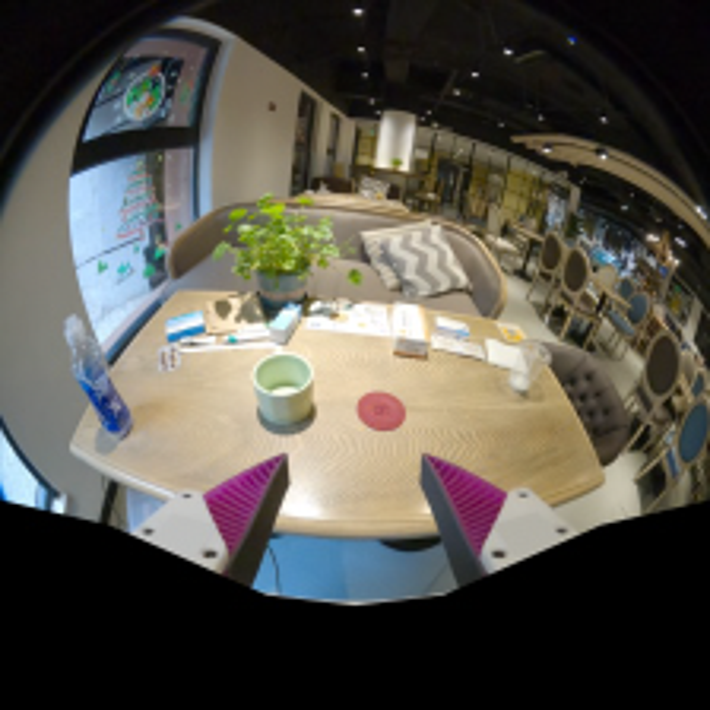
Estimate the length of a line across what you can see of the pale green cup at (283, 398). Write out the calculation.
Physical size ≈ 12.2 cm
Edges: (283, 353), (283, 423)
Size in the image = 423 - 353 = 70 px
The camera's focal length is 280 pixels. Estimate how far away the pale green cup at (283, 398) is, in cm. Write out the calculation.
Depth = focal length · physical size / size in the image = 280 · 12.2 / 70 = 48.8 cm
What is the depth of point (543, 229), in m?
5.177
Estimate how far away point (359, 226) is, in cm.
156.8
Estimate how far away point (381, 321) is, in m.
0.747
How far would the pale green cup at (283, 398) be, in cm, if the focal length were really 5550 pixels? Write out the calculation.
Depth = focal length · physical size / size in the image = 5550 · 12.2 / 70 = 967.3 cm
